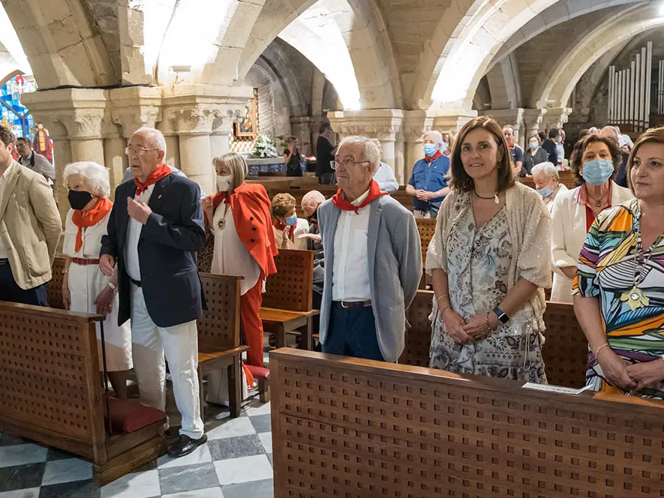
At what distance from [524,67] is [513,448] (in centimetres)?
1427

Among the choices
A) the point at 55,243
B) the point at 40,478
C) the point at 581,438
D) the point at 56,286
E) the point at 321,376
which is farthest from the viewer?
the point at 56,286

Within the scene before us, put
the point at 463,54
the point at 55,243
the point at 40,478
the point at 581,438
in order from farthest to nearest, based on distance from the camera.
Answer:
the point at 463,54 > the point at 55,243 > the point at 40,478 > the point at 581,438

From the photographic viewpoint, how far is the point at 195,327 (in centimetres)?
342

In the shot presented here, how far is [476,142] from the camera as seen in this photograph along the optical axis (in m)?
2.49

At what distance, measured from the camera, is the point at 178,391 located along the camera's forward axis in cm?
349

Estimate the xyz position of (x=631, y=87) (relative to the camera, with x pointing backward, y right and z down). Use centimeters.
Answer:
(-2101, 922, -498)

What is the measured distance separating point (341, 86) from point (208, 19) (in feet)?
14.6

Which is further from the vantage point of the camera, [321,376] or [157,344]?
[157,344]

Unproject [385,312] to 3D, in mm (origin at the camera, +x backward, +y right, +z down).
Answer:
(-2760, 214, 254)

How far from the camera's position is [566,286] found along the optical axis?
137 inches

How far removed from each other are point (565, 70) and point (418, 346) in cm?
1402

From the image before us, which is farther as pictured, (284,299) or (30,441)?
(284,299)

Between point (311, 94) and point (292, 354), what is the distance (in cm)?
1566

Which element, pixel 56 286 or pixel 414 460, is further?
pixel 56 286

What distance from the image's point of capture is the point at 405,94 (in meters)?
9.87

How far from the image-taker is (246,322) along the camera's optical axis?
433cm

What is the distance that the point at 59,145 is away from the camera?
218 inches

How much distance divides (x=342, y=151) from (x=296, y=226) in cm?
257

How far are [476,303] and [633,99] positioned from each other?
68.8 feet

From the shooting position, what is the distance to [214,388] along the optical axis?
4224mm

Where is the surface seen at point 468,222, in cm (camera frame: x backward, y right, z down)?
(-255, 51, -10)

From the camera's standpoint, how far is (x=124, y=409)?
344cm
